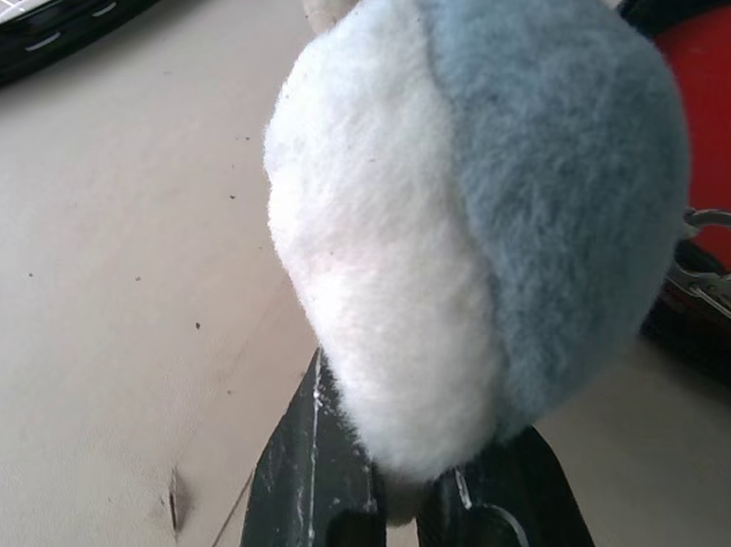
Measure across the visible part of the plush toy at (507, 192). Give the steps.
Real size ≈ 4.7 cm
Endpoints: (292, 281), (684, 120)
Size in the image = sqrt((684 - 292)^2 + (281 - 120)^2) = 424 px
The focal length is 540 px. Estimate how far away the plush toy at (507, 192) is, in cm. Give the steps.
Depth = focal length * real size / size in the image = 540 * 4.7 / 424 = 6.0 cm
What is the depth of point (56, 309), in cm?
14.9
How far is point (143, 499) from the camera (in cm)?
11.8
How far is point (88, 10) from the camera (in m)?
0.21
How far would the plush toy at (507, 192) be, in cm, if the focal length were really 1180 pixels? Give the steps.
Depth = focal length * real size / size in the image = 1180 * 4.7 / 424 = 13.1 cm
